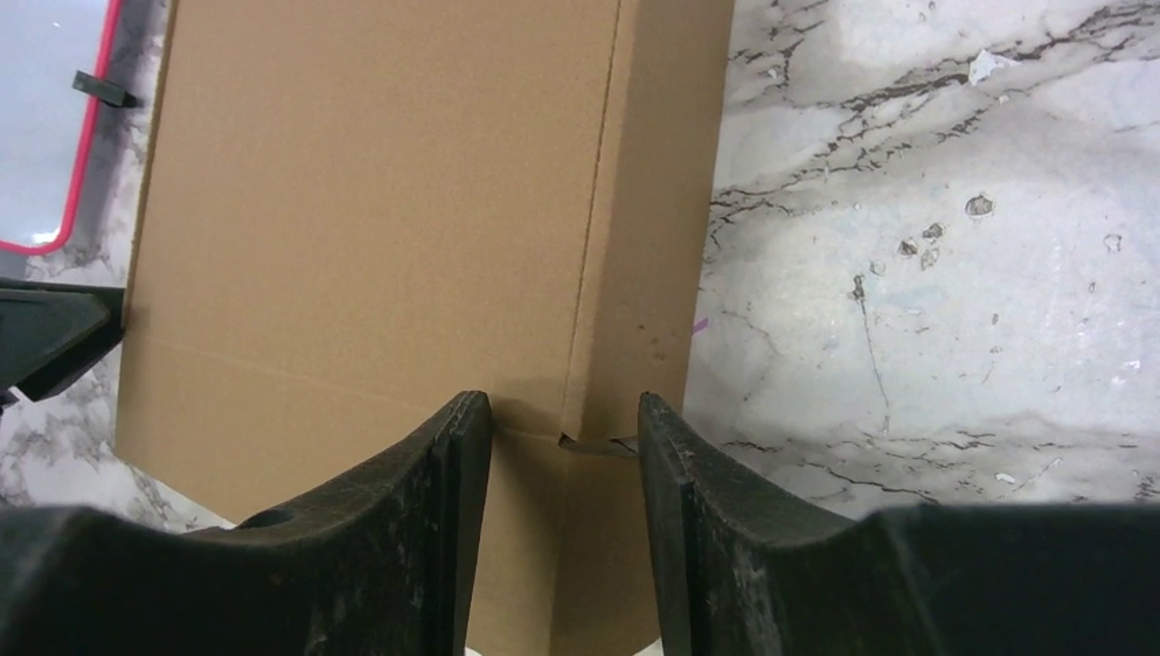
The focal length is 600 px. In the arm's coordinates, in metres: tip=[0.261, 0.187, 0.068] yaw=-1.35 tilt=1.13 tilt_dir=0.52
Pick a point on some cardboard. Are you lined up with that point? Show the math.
Cardboard: at (424, 204)
Going straight down, the gripper lands at: (562, 406)
Error right in the picture ≈ -0.041 m
Error up in the picture ≈ 0.059 m
Picture right, in the arm's axes = (cos(yaw), sin(yaw)) = (cos(-1.35), sin(-1.35)) = (0.219, -0.976)
Picture up, in the arm's axes = (-sin(yaw), cos(yaw)) = (0.976, 0.219)
Move = error right × picture right + error up × picture up = -0.041 × (0.219, -0.976) + 0.059 × (0.976, 0.219) = (0.049, 0.053) m
Goal = tip + move = (0.261, 0.187) + (0.049, 0.053) = (0.310, 0.240) m
Distance to move = √(0.049² + 0.053²) = 0.072 m
Lined up (within 0.02 m)? 0.072 ≥ 0.02, so no
